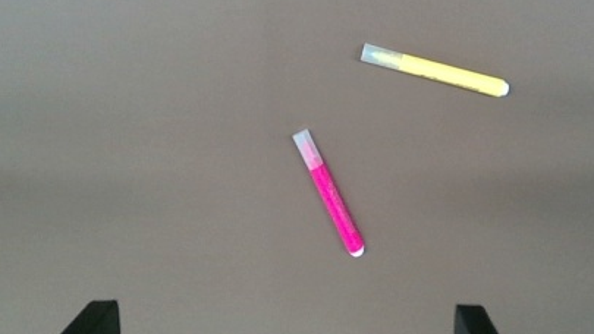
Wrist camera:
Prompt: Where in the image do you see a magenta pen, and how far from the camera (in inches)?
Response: column 329, row 194, 20.9 inches

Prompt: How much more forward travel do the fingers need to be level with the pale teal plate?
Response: I can't spot any pale teal plate.

